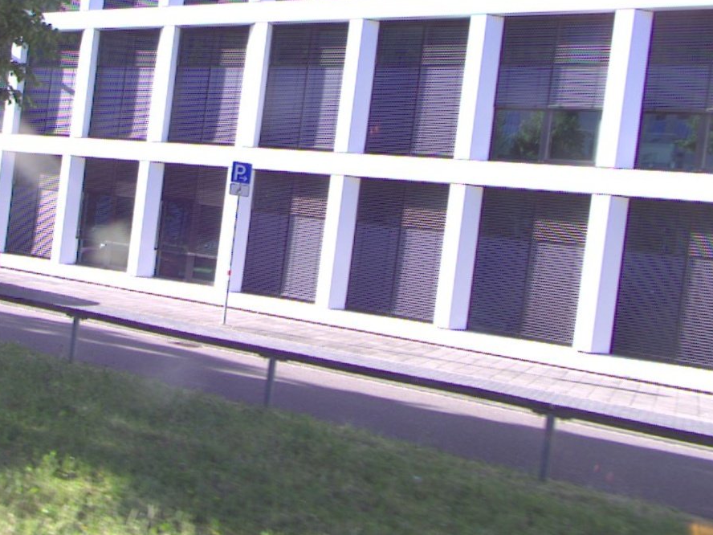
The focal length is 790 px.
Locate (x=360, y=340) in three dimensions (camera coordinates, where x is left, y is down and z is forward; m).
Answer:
(-0.05, 1.46, 16.83)

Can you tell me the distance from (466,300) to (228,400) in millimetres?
9412

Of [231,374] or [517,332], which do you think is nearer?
[231,374]

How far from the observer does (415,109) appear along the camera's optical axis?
1781 centimetres

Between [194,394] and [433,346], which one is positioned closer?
[194,394]

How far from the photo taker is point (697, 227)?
1599cm

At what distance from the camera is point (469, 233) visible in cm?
1712

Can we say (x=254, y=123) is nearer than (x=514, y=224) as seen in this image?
No

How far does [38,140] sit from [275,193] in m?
7.65

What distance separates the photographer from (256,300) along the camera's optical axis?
1871 cm

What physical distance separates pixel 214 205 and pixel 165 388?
11863 mm

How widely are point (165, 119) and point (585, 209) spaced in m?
10.2

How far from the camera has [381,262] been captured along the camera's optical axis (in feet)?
58.8

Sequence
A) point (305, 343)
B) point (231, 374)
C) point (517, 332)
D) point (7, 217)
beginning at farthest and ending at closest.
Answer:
point (7, 217)
point (517, 332)
point (305, 343)
point (231, 374)

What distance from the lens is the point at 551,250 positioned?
1672 cm

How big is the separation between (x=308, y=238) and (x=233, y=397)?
9822mm

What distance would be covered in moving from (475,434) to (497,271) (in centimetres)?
809

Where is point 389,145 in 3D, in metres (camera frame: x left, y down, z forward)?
(-0.69, -2.59, 17.99)

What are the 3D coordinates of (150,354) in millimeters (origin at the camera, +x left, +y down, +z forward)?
(3039, 1250, 11432)

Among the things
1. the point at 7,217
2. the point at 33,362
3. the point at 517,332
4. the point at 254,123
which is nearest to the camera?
the point at 33,362

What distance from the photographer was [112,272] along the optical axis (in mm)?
20689

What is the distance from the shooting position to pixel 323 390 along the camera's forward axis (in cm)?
1071

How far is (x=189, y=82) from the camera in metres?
19.9
